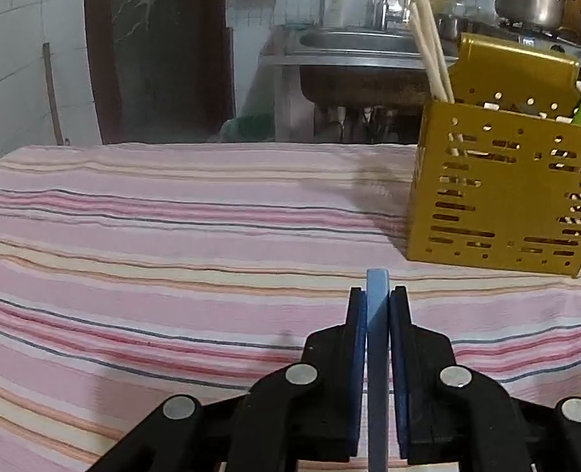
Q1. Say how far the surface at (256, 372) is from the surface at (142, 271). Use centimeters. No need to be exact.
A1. ~13 cm

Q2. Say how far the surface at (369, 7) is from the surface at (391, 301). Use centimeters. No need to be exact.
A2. ~144 cm

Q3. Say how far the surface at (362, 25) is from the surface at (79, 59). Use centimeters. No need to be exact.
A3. ~122 cm

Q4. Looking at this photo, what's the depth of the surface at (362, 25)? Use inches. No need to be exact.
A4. The camera is 51 in from the surface at (362, 25).

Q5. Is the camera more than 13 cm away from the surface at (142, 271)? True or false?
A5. True

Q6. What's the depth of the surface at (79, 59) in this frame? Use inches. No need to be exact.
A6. Around 56 in.

